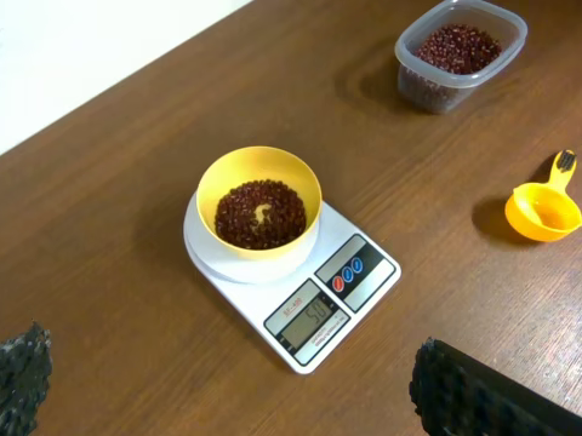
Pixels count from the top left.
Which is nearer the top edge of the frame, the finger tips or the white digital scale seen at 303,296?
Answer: the white digital scale seen at 303,296
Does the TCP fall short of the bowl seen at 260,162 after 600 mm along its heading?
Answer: no
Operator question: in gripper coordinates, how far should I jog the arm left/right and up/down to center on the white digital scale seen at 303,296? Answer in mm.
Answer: right: 64, down: 168
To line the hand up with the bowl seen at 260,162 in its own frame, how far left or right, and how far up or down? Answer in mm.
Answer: right: 22, down: 58
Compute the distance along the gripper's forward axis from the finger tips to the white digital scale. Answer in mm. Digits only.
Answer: 246
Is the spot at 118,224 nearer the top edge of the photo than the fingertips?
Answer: yes
